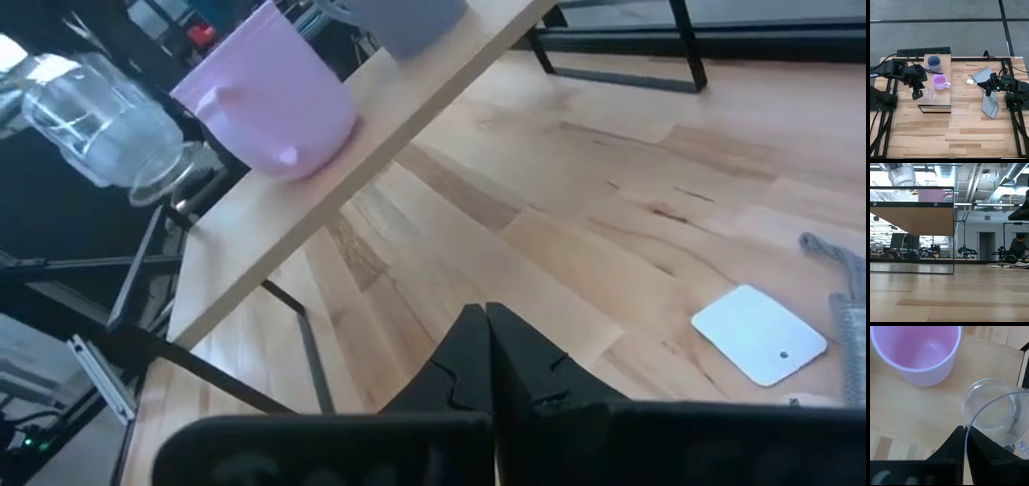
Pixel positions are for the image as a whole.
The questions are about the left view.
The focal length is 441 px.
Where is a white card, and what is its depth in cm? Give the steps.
Position in the image: (759, 335)
Edge pixels: (731, 362), (784, 307)
Apparent size = √((784 - 731)² + (362 - 307)²) = 76 px
Physical size ≈ 3.8 cm
Depth = focal length · physical size / apparent size = 441 · 3.8 / 76 = 22.1 cm
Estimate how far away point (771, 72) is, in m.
0.315
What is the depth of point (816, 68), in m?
0.293
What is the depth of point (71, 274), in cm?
60.9
